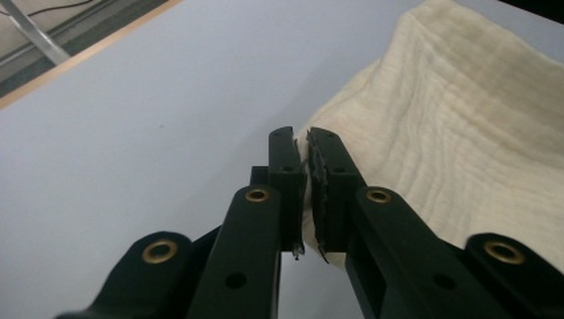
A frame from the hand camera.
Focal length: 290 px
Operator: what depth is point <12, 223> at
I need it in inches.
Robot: 8.3
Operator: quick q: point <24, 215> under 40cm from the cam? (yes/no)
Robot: yes
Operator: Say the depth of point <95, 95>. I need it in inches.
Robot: 10.6
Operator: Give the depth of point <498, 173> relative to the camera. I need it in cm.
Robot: 19.2
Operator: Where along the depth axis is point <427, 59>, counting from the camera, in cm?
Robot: 19.0
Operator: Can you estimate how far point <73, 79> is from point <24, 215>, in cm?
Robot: 14.0
